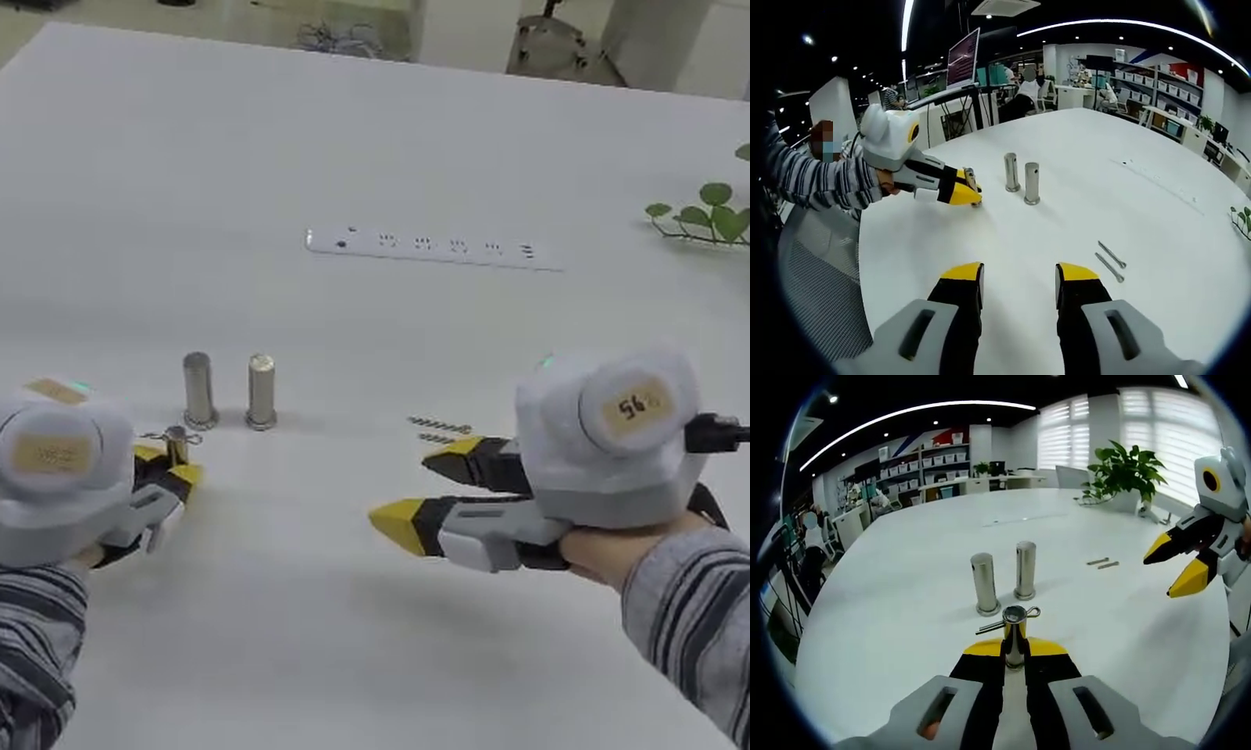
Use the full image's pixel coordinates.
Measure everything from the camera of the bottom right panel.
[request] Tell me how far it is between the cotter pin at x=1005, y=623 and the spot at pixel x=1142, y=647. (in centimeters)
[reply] about 15 cm
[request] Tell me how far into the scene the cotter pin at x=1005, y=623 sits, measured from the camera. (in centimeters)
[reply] about 9 cm
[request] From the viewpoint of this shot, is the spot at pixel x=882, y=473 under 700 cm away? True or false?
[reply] true
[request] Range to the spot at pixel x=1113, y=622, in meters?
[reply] about 0.15 m
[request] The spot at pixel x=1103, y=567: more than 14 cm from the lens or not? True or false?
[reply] true
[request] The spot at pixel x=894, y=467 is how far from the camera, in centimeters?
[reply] about 334 cm
